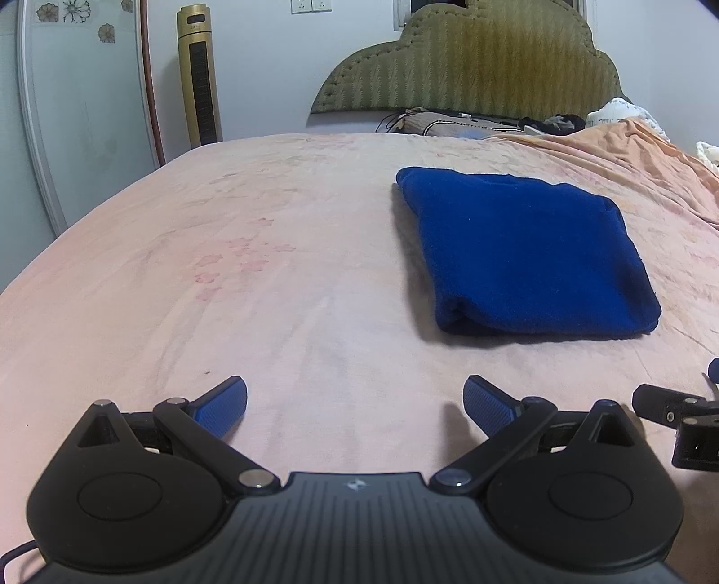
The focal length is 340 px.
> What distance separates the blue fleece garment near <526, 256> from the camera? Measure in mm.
203 millimeters
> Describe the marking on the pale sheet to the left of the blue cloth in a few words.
faint pinkish-red flower shapes
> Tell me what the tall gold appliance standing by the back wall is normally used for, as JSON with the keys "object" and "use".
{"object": "tower fan", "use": "blowing air to cool a room"}
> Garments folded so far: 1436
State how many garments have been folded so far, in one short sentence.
So far, 1436 garments have been folded.
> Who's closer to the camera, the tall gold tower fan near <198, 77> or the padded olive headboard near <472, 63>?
the tall gold tower fan
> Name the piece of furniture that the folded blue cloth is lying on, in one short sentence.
The folded blue cloth is lying on a bed.
